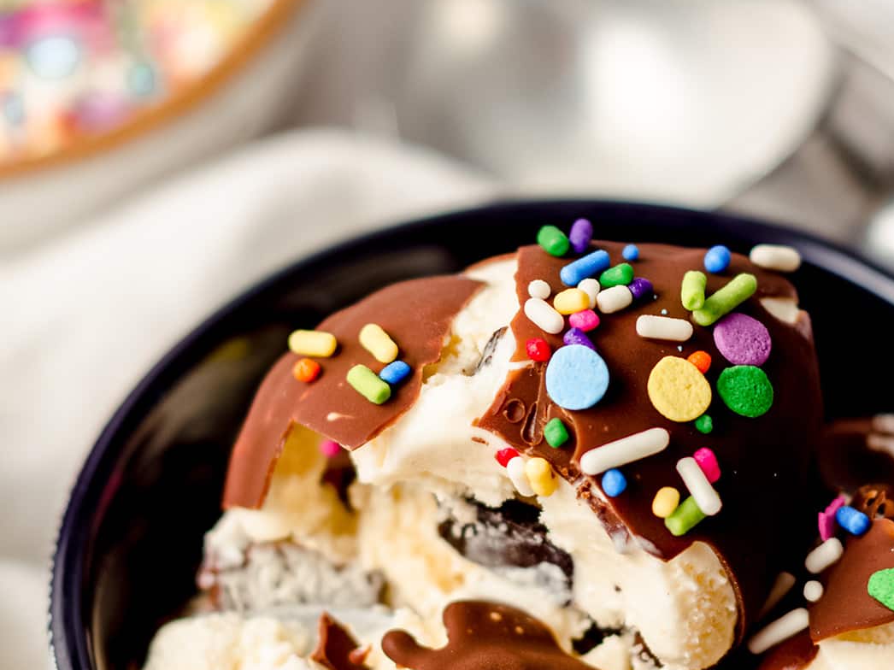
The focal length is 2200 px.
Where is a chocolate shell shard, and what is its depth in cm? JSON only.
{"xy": [630, 409], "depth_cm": 23.9}
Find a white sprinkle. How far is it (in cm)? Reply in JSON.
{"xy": [625, 450], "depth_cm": 23.6}
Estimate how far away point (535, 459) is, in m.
0.239
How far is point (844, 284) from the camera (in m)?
0.291
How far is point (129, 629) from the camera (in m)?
0.279
